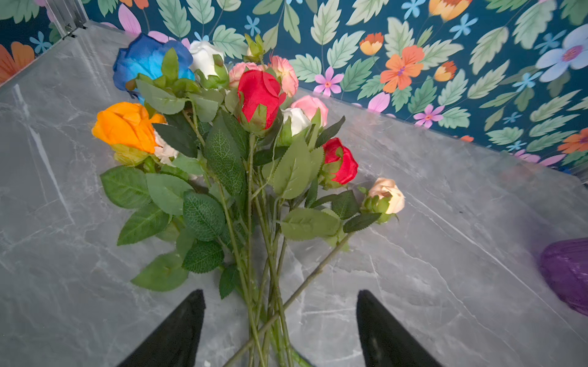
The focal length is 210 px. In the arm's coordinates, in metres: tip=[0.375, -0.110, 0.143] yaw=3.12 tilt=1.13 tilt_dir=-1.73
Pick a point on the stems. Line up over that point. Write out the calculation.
Stems: at (275, 286)
Where the gripper would land: (251, 322)
Offset right in the picture ~ 0.018 m
Offset up in the picture ~ 0.025 m
Picture right, in the arm's axes = (cos(yaw), sin(yaw)) = (cos(3.12), sin(3.12)) = (-1.000, 0.022)
Picture up, in the arm's axes = (-sin(yaw), cos(yaw)) = (-0.022, -1.000)
Move = offset right * picture right + offset up * picture up = 0.018 * (-1.000, 0.022) + 0.025 * (-0.022, -1.000) = (-0.019, -0.025) m
New position = tip + move = (0.375, -0.110) + (-0.019, -0.025) = (0.356, -0.135) m
Distance to move = sqrt((-0.019)**2 + (-0.025)**2) = 0.031 m
Lined up before moving (within 0.02 m)? 0.031 >= 0.02, so no
